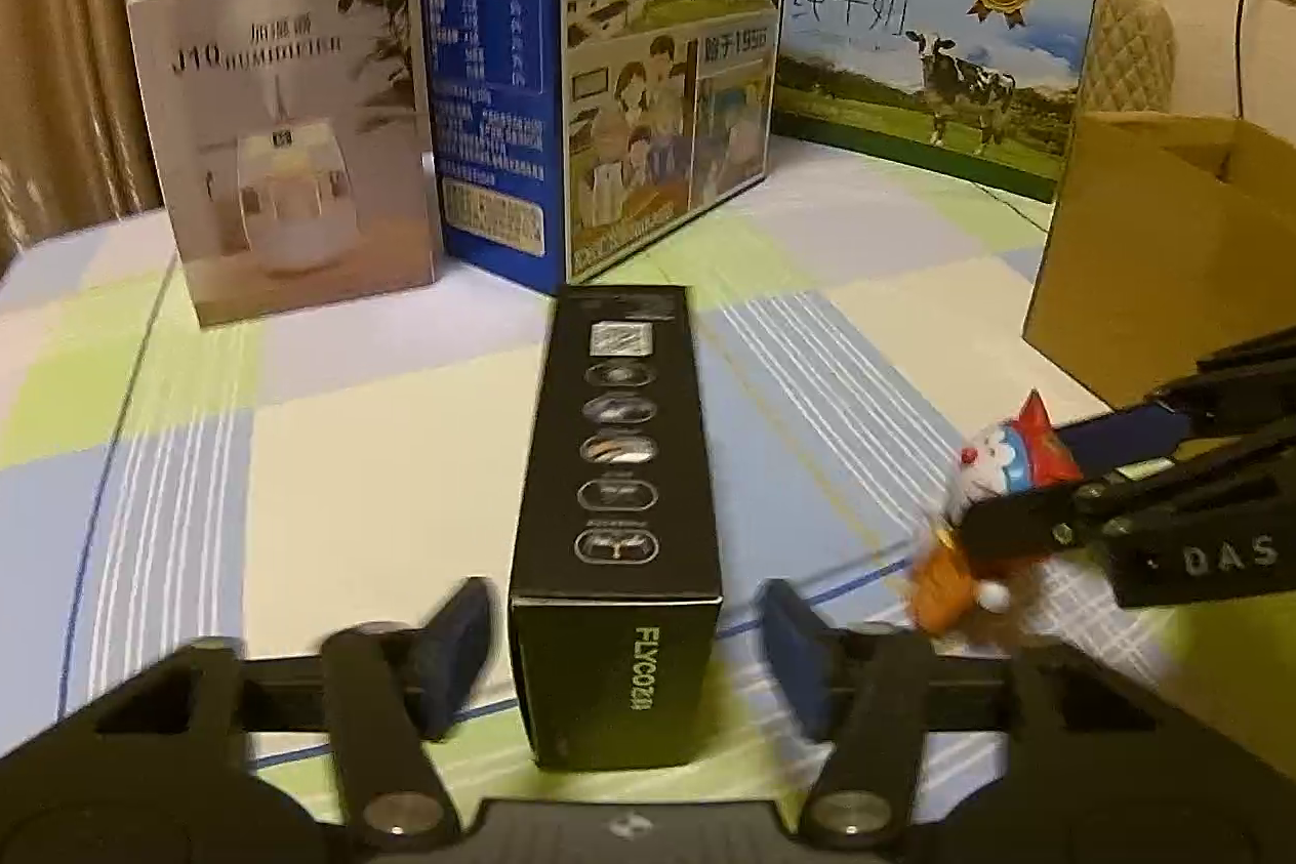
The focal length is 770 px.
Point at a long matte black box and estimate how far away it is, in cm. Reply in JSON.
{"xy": [613, 496], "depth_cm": 15.9}
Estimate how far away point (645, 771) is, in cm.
19.6
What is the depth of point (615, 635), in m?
0.144
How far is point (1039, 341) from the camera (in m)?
0.362
